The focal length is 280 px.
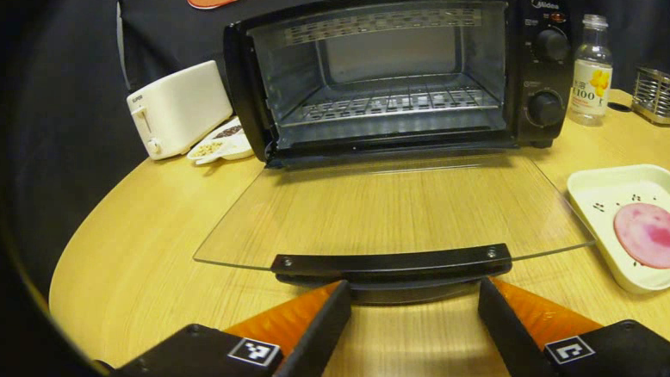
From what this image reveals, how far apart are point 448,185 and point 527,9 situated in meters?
0.197

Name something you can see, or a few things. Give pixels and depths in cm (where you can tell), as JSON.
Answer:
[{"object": "table", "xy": [145, 235]}, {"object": "door handle", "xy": [393, 262], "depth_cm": 14.6}, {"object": "glass door", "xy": [393, 209]}, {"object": "electric oven", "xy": [393, 71]}]

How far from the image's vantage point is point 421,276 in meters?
0.143

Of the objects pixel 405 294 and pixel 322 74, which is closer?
pixel 405 294

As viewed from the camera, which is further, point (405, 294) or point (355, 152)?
point (355, 152)

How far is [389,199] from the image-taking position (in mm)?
237

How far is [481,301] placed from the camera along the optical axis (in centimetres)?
12.4

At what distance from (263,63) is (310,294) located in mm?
244

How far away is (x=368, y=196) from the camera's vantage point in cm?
24.7

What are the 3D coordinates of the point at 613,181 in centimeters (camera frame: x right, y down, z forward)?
(24.9, -0.2, 15.4)

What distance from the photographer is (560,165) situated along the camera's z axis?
0.206 meters

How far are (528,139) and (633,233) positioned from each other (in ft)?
0.486

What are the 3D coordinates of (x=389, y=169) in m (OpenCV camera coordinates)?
(0.055, -0.022, 0.276)

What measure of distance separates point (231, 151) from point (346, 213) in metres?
0.234

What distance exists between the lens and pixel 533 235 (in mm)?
156

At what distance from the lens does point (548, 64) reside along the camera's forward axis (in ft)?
0.534

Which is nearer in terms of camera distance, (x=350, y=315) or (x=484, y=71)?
(x=350, y=315)

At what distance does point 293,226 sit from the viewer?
238 millimetres
